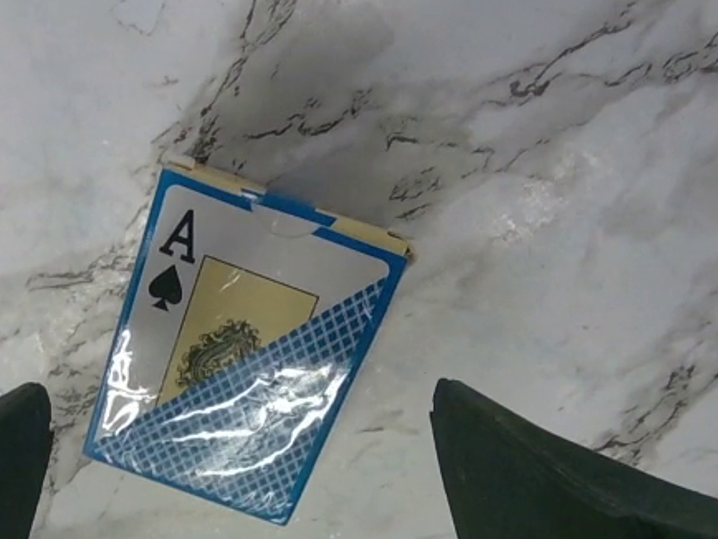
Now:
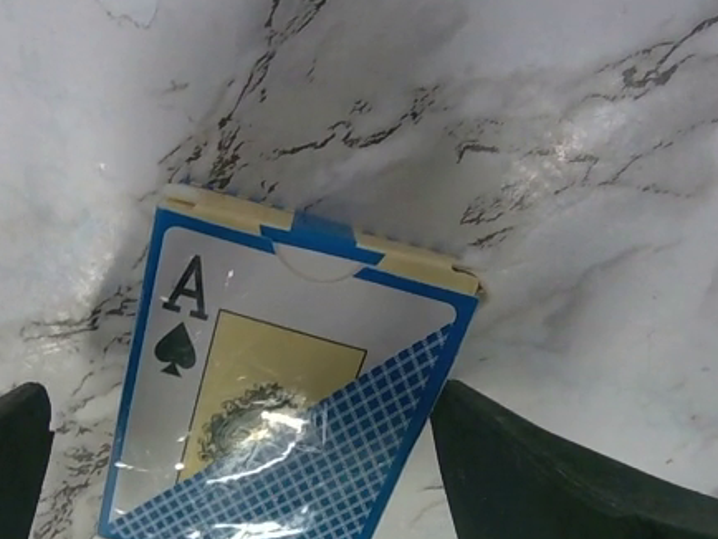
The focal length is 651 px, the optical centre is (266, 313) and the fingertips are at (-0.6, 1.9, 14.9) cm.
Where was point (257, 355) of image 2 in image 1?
[231, 295]
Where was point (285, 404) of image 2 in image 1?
[250, 339]
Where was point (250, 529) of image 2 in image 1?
[214, 449]
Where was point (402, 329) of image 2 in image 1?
[347, 280]
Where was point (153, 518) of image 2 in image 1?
[132, 439]
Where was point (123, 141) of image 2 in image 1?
[124, 123]
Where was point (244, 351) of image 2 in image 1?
[221, 291]
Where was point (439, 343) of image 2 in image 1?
[375, 293]
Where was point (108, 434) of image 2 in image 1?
[95, 374]
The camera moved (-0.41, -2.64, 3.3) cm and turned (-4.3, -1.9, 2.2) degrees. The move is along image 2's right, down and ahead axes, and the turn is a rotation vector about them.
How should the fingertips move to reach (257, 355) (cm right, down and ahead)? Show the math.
Same point in image 1: (231, 295)
Lens distortion: small
With the camera's turn undone = (231, 295) rotated by (4.3, 1.9, -2.2) degrees = (251, 247)
Parallax in y = 247 − 355 = -108 px
Pixels from centre = 247 − 313 = -66 px
Depth = (focal length × move down − pixels from centre × move ahead) ÷ parallax = (651 × (-2.64) − (-66) × 3.3) ÷ (-108) = (-1718.64 − (-217.8)) ÷ (-108) = -1500.84 ÷ (-108) = 13.9 cm
Right of the camera = (x − centre x) × depth ÷ focal length = (257 − 266) × 13.9 ÷ 651 = -0.2 cm
Down from the camera = (y − centre y) × depth ÷ focal length = (355 − 313) × 13.9 ÷ 651 = 0.9 cm
From the fingertips = (right, down, depth) − fingertips = (-0.2, 0.9, 13.9) − (-0.6, 1.9, 14.9) = (0.4, -1.0, -1.0) cm
Would the fingertips close on that exact spot? maybe
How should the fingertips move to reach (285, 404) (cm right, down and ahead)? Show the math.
Same point in image 1: (250, 339)
Lens distortion: small
With the camera's turn undone = (250, 339) rotated by (4.3, 1.9, -2.2) degrees = (272, 290)
Parallax in y = 290 − 404 = -114 px
Pixels from centre = 290 − 313 = -23 px
Depth = (focal length × move down − pixels from centre × move ahead) ÷ parallax = (651 × (-2.64) − (-23) × 3.3) ÷ (-114) = (-1718.64 − (-75.9)) ÷ (-114) = -1642.74 ÷ (-114) = 14.4 cm
Right of the camera = (x − centre x) × depth ÷ focal length = (285 − 266) × 14.4 ÷ 651 = 0.4 cm
Down from the camera = (y − centre y) × depth ÷ focal length = (404 − 313) × 14.4 ÷ 651 = 2.0 cm
From the fingertips = (right, down, depth) − fingertips = (0.4, 2.0, 14.4) − (-0.6, 1.9, 14.9) = (1.0, 0.1, -0.5) cm
Would the fingertips close on that exact spot? yes
